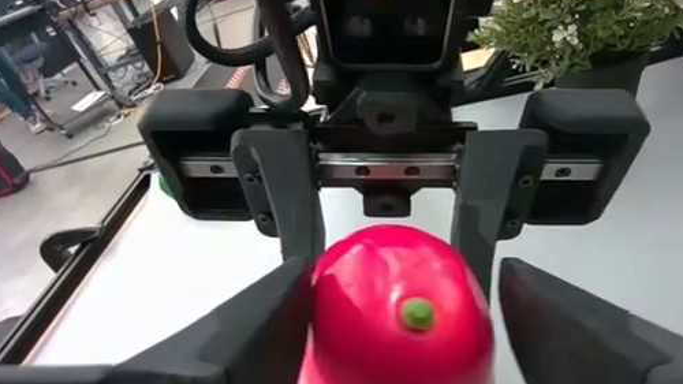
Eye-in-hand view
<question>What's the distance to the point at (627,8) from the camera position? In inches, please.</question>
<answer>13.9 in.</answer>
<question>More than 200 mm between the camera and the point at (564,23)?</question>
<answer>Yes.</answer>
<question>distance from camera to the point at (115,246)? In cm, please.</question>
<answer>59.7 cm.</answer>
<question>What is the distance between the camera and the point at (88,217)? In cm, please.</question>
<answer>290.4 cm.</answer>
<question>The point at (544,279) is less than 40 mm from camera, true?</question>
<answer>No.</answer>
